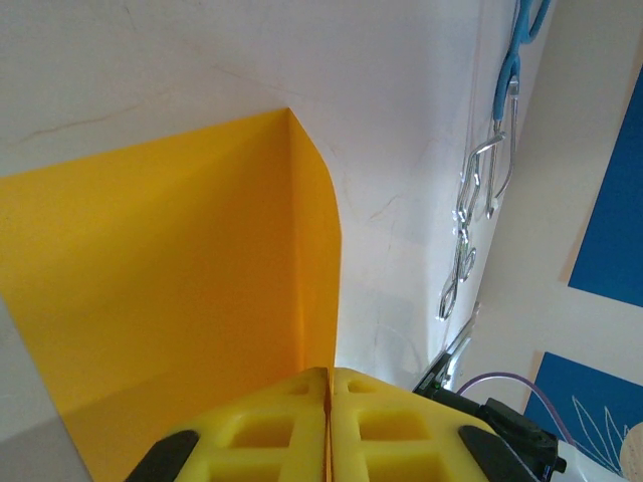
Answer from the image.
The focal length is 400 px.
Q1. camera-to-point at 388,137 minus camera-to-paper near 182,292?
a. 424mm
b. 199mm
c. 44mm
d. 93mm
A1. d

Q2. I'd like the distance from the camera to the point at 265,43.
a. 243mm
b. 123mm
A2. b

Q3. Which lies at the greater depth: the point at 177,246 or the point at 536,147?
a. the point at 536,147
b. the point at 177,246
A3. a

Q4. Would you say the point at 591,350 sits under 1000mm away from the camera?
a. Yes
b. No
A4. a

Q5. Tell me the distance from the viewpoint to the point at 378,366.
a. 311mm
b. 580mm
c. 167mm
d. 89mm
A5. a

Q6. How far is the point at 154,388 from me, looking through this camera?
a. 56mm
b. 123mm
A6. b

